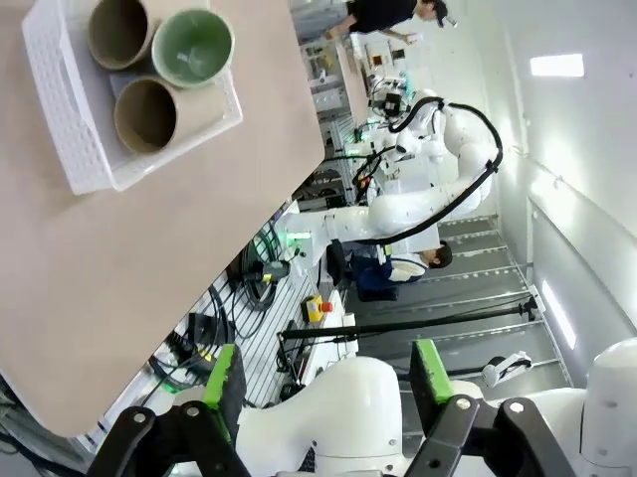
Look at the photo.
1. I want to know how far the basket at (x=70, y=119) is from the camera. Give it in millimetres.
About 250 millimetres.
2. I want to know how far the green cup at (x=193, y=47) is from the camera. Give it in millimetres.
About 352 millimetres.
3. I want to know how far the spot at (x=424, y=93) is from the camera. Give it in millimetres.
About 1231 millimetres.
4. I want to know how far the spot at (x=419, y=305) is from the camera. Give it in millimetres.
About 4071 millimetres.
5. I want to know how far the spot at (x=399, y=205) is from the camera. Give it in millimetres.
About 1040 millimetres.
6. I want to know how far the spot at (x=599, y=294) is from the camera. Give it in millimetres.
About 2190 millimetres.
